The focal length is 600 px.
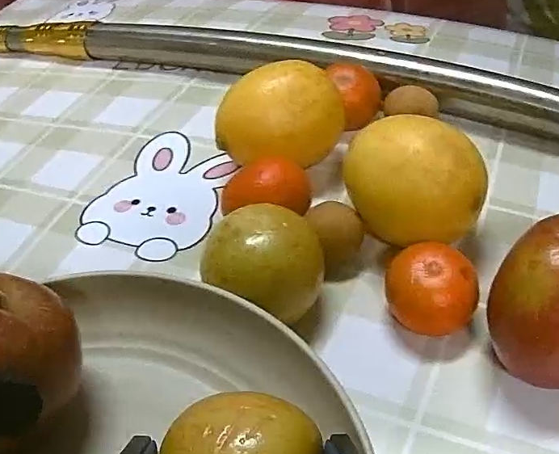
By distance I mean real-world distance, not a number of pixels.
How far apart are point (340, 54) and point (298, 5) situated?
6.62 inches

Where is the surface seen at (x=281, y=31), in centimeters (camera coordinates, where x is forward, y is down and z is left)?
(44.7, -14.9, -0.3)

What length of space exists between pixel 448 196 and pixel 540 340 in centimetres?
7.2

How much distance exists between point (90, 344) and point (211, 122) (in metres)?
0.169

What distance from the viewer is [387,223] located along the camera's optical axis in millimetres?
240

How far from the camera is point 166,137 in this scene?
34.5 cm

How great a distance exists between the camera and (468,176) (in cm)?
23.2

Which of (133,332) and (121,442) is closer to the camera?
(121,442)

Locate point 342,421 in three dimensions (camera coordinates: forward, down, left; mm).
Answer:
(170, 56, -19)

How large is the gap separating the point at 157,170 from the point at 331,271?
0.392ft

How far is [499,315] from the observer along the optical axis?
19.3cm

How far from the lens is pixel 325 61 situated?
354 millimetres

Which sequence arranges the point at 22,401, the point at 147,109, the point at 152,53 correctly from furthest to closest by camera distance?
the point at 152,53 → the point at 147,109 → the point at 22,401

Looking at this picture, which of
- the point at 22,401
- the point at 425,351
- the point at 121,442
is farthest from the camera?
the point at 425,351

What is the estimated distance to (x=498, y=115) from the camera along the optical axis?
317 mm

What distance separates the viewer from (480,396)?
205mm

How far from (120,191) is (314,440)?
0.676ft

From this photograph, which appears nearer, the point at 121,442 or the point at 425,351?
the point at 121,442

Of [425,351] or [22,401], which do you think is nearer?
[22,401]

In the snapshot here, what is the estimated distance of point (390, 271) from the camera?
229 millimetres

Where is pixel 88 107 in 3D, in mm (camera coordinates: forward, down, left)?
(384, -81, 125)

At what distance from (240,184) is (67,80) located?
233 millimetres

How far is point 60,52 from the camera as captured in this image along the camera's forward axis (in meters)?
0.447
